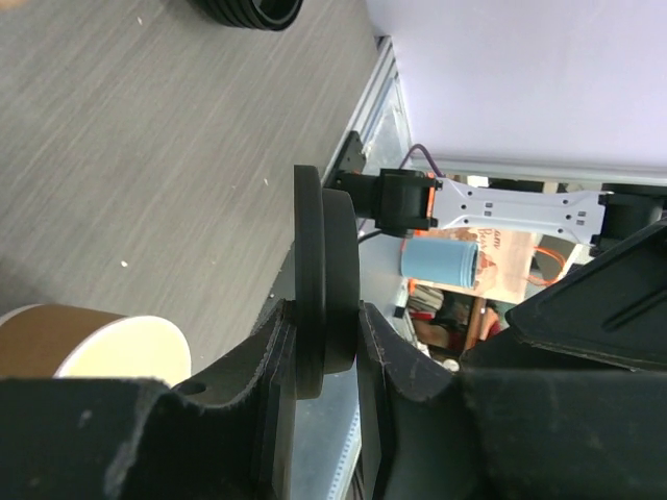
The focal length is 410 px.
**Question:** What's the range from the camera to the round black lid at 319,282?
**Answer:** The depth is 4.7 inches.

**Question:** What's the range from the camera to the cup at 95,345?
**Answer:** The depth is 7.6 inches.

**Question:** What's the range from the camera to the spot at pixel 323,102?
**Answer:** The depth is 21.0 inches.

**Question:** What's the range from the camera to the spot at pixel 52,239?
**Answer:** The depth is 10.0 inches.

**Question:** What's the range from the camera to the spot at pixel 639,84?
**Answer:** The depth is 24.8 inches.

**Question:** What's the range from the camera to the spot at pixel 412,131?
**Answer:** The depth is 34.2 inches.

